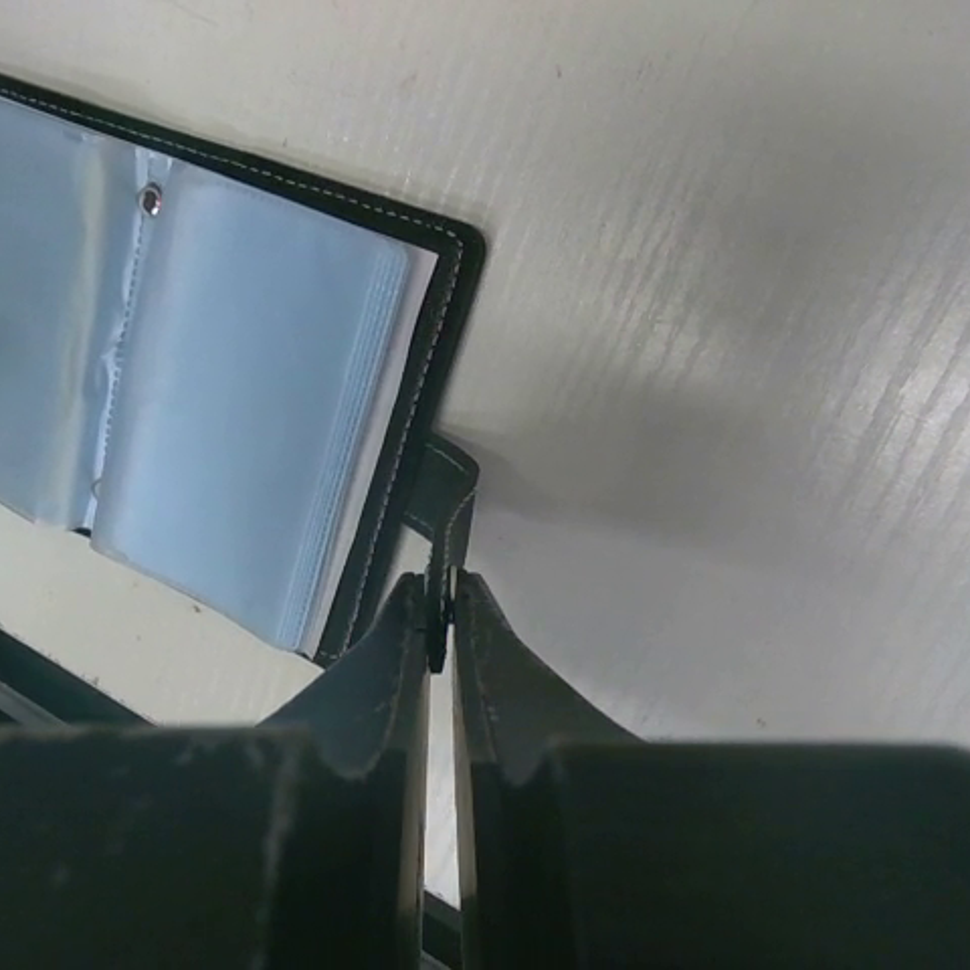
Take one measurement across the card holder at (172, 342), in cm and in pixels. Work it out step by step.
Physical size ≈ 9.6 cm
Edges: (76, 527), (202, 141)
Apparent size = √((202 − 76)² + (527 − 141)²) = 406 px
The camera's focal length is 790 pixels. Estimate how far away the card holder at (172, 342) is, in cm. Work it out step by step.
Distance from the camera = focal length × physical size / apparent size = 790 × 9.6 / 406 = 18.7 cm
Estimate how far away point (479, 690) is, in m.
0.09
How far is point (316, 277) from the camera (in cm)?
15.5
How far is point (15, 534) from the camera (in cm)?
21.6
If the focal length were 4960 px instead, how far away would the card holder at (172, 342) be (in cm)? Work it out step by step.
Distance from the camera = focal length × physical size / apparent size = 4960 × 9.6 / 406 = 117.3 cm
